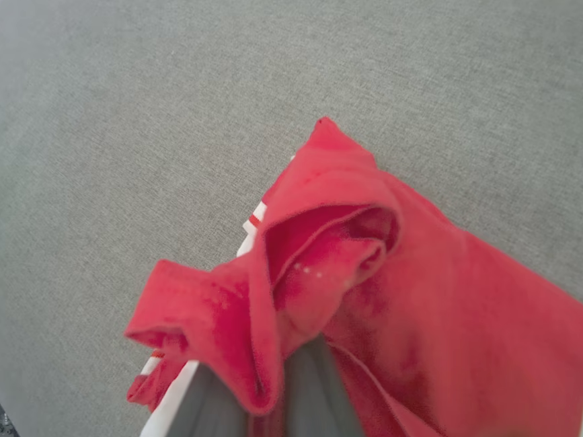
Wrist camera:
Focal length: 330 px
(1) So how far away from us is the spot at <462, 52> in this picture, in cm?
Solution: 20.9 centimetres.
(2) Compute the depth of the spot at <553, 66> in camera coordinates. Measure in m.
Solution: 0.195 metres.
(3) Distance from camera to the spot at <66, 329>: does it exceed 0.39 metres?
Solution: No.
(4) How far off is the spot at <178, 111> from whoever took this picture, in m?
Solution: 0.237 metres.
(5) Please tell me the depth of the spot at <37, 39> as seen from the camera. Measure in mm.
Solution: 334 millimetres.
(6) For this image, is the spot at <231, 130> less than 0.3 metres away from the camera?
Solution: Yes.
